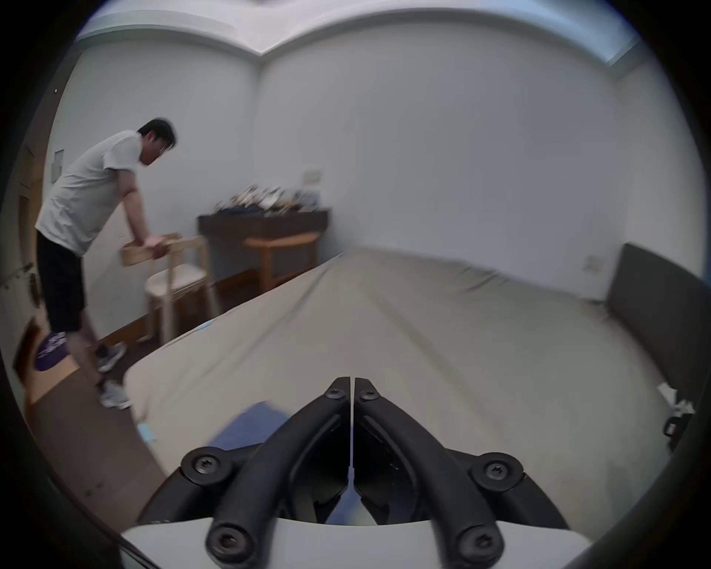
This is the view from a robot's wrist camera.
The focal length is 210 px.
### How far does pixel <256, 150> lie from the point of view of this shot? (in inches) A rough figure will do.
64 inches or so.

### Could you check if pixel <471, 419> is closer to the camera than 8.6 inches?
no

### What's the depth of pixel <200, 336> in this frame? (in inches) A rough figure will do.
About 20 inches from the camera.

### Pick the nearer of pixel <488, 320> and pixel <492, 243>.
The closer one is pixel <488, 320>.

